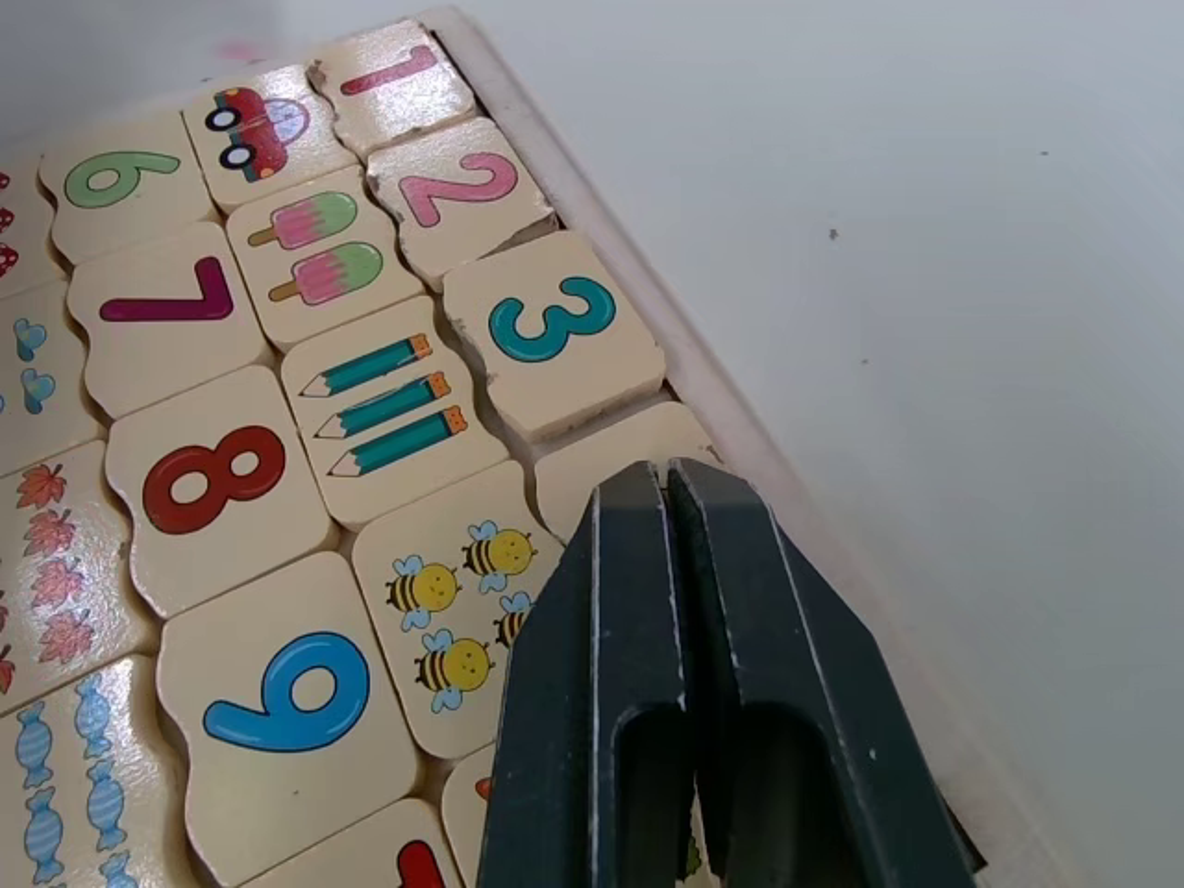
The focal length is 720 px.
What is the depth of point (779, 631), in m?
0.064
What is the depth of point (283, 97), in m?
0.147
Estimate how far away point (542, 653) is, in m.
0.065
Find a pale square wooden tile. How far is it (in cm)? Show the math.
Pixel: (565, 346)
Opposite edges: (485, 366), (625, 294)
Apparent size = √((625 − 485)² + (366 − 294)²) = 157 px
True size ≈ 2.6 cm
Depth = focal length × true size / apparent size = 720 × 2.6 / 157 = 11.9 cm
